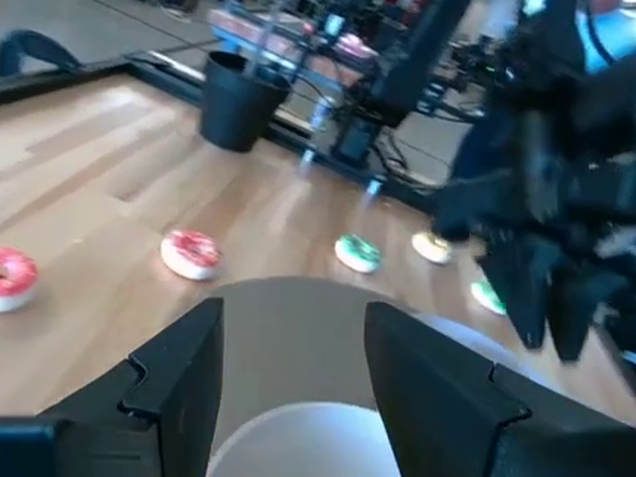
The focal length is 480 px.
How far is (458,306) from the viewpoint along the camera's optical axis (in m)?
0.543

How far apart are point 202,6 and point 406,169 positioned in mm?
4452

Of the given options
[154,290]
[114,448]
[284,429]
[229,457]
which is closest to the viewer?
[114,448]

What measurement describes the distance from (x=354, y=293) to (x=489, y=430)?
16.18 inches

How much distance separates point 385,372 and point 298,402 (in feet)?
0.809

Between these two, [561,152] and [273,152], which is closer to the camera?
[561,152]

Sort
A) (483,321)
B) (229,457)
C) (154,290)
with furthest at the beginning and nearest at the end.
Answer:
1. (483,321)
2. (154,290)
3. (229,457)

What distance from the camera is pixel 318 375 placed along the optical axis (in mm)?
354

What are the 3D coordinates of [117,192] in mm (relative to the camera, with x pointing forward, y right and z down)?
(449, -196, -45)

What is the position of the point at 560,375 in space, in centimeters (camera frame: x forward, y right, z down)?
(51.1, 24.3, 13.9)

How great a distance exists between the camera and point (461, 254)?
26.78 inches

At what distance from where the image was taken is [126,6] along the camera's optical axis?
4.256 m

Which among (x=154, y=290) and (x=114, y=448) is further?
(x=154, y=290)

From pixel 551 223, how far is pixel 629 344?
22.64 inches

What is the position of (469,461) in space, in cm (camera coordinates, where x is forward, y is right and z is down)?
(6.8, 2.1, 3.1)

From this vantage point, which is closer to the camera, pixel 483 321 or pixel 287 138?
pixel 483 321

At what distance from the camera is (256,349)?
0.351 metres

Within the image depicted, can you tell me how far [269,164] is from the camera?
671 mm

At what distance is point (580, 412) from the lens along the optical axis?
0.066m

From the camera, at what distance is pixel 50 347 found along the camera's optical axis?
0.901 feet

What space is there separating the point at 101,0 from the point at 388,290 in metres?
4.894

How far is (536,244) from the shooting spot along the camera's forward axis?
36.7cm

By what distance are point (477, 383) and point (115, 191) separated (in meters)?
0.443
